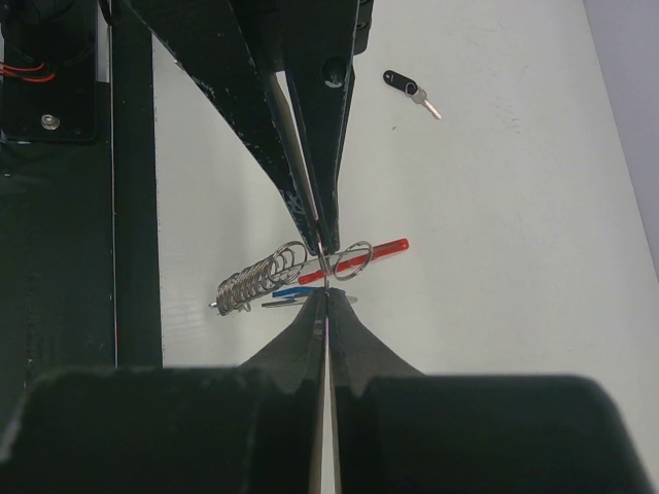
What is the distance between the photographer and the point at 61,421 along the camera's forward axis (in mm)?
31

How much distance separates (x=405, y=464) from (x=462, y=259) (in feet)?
1.58

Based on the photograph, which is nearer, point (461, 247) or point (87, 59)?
point (87, 59)

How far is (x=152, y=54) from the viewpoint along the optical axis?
404 mm

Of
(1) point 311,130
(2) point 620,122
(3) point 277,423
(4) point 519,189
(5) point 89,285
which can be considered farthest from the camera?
(2) point 620,122

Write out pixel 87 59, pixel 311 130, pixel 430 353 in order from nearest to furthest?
pixel 311 130 < pixel 87 59 < pixel 430 353

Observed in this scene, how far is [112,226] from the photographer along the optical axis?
353 millimetres

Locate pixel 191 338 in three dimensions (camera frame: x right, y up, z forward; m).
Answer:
(-0.125, -0.077, 0.358)

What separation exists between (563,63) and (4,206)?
76.8 cm

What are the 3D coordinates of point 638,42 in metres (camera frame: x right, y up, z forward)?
(0.481, 0.328, 0.623)

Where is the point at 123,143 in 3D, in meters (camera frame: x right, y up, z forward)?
(-0.196, 0.103, 0.376)

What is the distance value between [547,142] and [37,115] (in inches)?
24.62

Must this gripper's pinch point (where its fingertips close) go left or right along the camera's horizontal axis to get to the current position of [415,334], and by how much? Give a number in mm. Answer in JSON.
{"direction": "right", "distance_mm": 94}

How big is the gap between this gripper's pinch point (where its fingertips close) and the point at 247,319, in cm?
24.7

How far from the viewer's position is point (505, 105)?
1.884 ft

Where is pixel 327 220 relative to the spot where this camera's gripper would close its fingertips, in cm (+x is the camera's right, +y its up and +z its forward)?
(0.0, 3.0, 0.5)

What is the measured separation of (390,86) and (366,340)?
474 millimetres

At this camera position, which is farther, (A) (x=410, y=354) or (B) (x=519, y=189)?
(B) (x=519, y=189)

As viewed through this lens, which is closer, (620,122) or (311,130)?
(311,130)

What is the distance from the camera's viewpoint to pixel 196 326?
36.2 cm

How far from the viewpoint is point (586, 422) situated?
1.22 inches

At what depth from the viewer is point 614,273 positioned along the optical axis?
579 millimetres

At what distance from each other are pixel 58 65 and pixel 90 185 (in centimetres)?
11.5

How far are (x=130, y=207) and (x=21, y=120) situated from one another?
0.11 m

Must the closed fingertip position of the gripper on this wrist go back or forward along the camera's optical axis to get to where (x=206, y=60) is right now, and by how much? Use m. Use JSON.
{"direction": "back", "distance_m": 0.044}

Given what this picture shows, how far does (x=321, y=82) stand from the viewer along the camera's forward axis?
0.12m

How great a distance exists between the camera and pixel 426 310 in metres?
0.45
